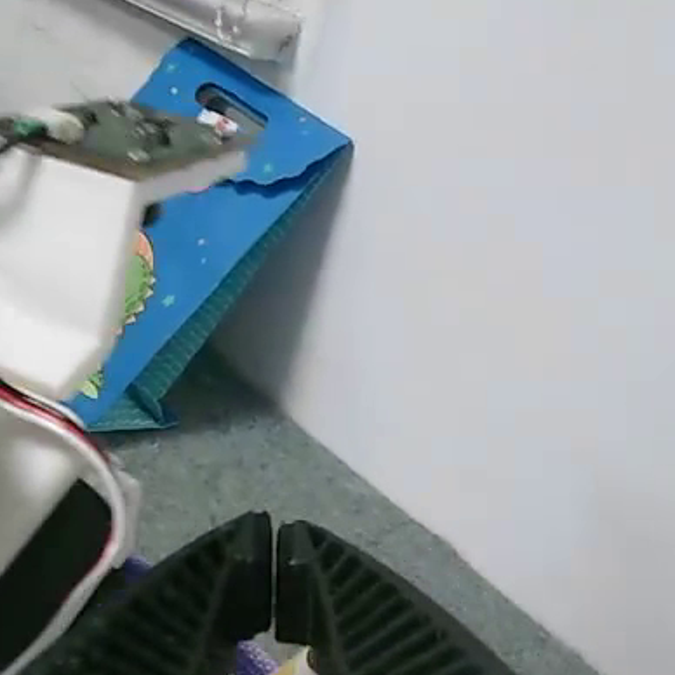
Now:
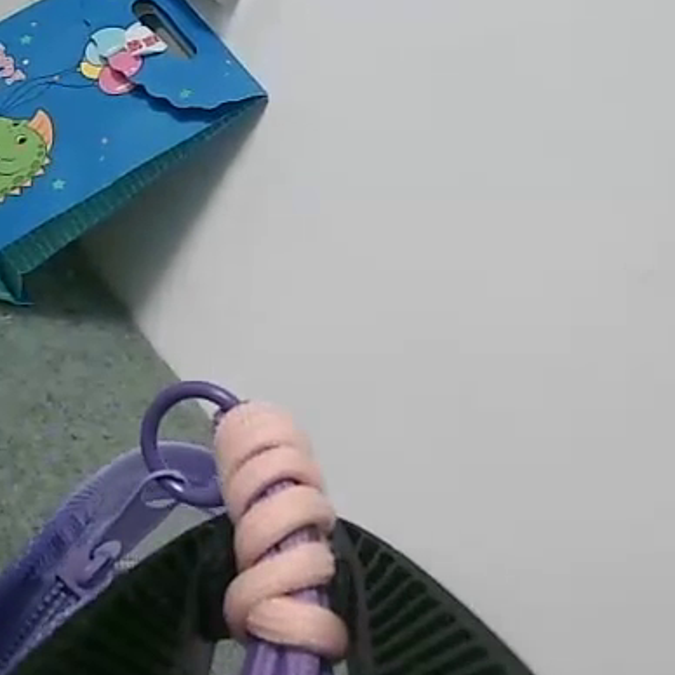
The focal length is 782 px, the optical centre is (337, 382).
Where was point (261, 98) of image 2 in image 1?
[346, 146]
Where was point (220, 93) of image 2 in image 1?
[302, 155]
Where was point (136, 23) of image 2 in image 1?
[203, 111]
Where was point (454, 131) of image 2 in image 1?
[566, 112]
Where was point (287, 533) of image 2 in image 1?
moved
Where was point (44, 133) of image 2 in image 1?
[144, 252]
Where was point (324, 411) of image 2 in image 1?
[502, 461]
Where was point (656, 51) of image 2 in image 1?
out of view
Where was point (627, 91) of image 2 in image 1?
out of view
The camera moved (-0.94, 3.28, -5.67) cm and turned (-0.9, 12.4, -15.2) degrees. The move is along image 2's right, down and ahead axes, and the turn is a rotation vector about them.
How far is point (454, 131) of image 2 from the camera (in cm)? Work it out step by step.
In image 1: (566, 112)
Lens distortion: small
With the camera's turn undone = (566, 112) rotated by (0.9, -12.4, 15.2) degrees = (454, 156)
Shift in y = 156 − 131 = 25 px
Pixels from centre = 156 − 382 = -226 px
Depth = (focal length × move down − pixels from centre × move ahead) ÷ shift = (782 × 3.28 − (-226) × (-5.67)) ÷ 25 = (2564.96 − 1281.42) ÷ 25 = 1283.54 ÷ 25 = 51.3 cm
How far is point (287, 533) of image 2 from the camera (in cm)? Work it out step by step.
In image 1: it moved, so can't triangulate
Depth ≈ 11.1 cm
